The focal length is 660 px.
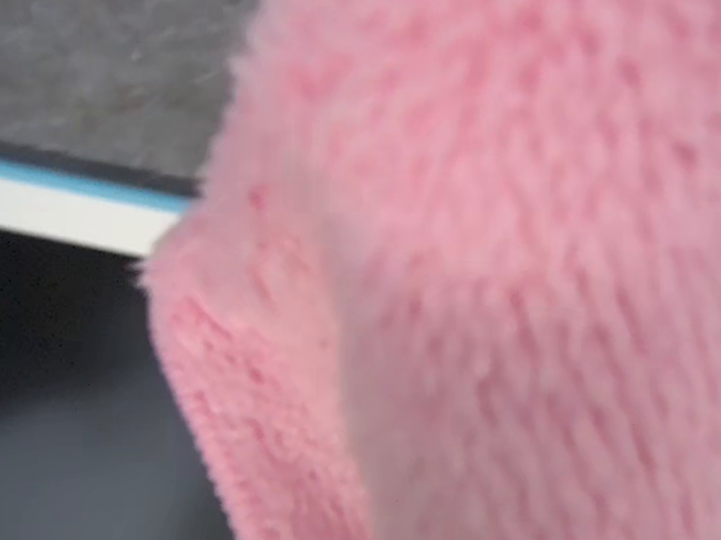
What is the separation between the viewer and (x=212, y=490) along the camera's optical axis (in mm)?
149

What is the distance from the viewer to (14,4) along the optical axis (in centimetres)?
15.1

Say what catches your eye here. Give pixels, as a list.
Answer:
- pink microfiber cloth (558, 232)

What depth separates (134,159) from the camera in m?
0.147

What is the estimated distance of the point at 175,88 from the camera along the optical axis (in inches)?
5.62

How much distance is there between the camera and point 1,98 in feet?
0.507

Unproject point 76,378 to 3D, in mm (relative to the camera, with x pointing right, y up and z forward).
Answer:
(-53, -22, 155)

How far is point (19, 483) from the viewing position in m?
0.163

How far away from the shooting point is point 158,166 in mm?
146

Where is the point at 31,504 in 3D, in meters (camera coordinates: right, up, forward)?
(-0.065, -0.047, 0.163)

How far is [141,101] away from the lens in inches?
5.72
